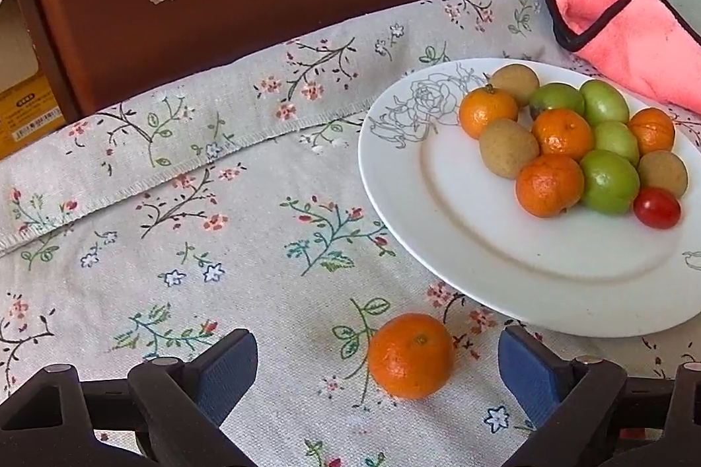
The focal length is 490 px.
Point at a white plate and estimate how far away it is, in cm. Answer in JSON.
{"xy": [580, 272], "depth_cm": 20.2}
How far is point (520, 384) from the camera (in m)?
0.125
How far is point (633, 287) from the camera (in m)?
0.192
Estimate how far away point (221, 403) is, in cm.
11.5
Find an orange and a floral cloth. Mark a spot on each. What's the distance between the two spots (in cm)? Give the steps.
Orange: at (411, 353), depth: about 15.7 cm
Floral cloth: at (206, 206), depth: about 22.8 cm
Gap across the image: about 10.7 cm
Depth gap = 22.8 - 15.7 = 7.1 cm
Straight-line distance = sqrt(gap across the image^2 + depth gap^2) = sqrt(10.7^2 + 7.1^2) = 12.8 cm
